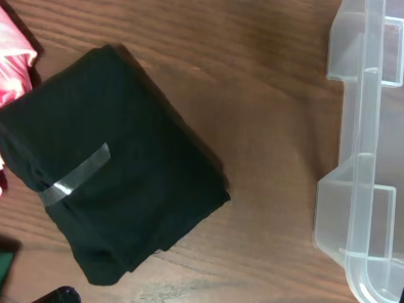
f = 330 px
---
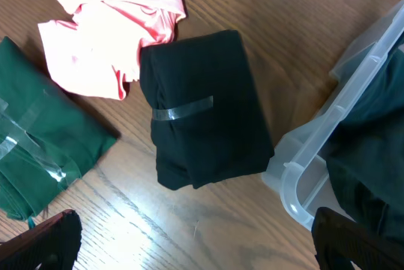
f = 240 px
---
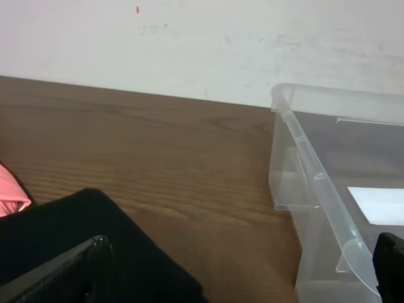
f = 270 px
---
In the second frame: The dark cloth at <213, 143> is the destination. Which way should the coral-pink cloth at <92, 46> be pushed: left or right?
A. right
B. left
A
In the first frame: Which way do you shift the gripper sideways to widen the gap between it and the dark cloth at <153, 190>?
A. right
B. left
A
